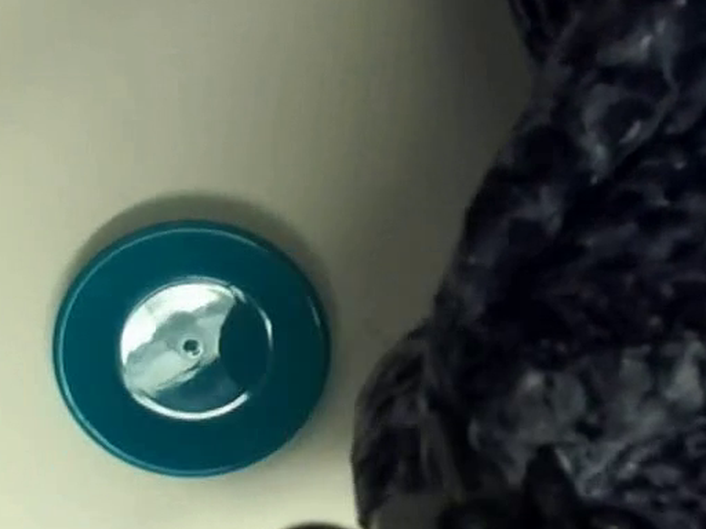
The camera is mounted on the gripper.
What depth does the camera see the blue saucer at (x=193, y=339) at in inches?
Roughly 14.5 inches from the viewpoint.
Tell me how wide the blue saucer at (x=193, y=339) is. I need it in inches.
Approximately 3.9 inches.
